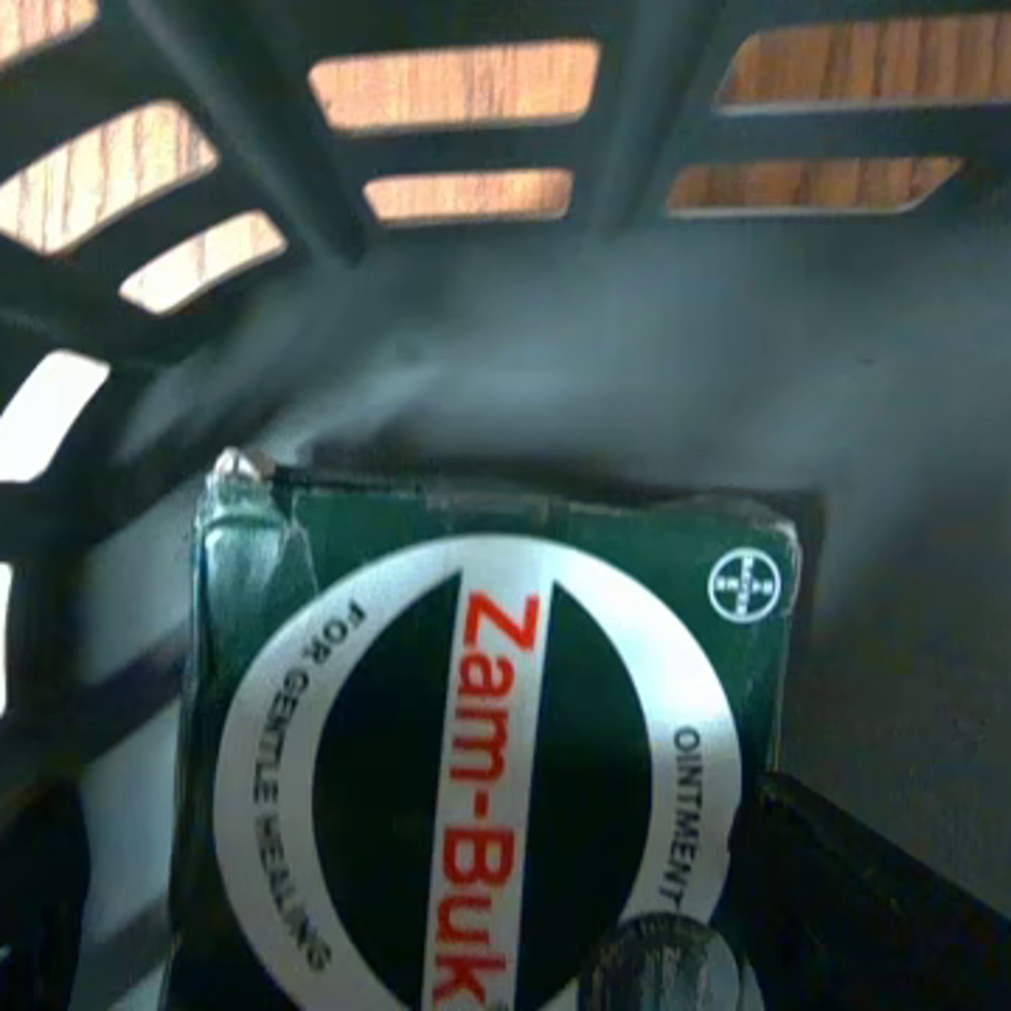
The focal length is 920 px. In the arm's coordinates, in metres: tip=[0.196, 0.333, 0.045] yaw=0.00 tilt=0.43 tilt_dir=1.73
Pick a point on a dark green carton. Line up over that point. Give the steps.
Dark green carton: at (487, 686)
Going straight down, the gripper lands at: (395, 829)
Gap right in the picture: about 0.009 m
Gap up in the picture: about 0.015 m
Picture right, in the arm's axes = (cos(yaw), sin(yaw)) = (cos(0.00), sin(0.00)) = (1.000, 0.000)
Picture up, in the arm's axes = (-sin(yaw), cos(yaw)) = (0.000, 1.000)
Move = gap right * picture right + gap up * picture up = 0.009 * (1.000, 0.000) + 0.015 * (0.000, 1.000) = (0.009, 0.015) m
Target = tip + move = (0.196, 0.333) + (0.009, 0.015) = (0.205, 0.348) m
Length of the move = sqrt(0.009^2 + 0.015^2) = 0.017 m
Lined up to begin with (within 0.02 m)? 0.017 < 0.02, so yes
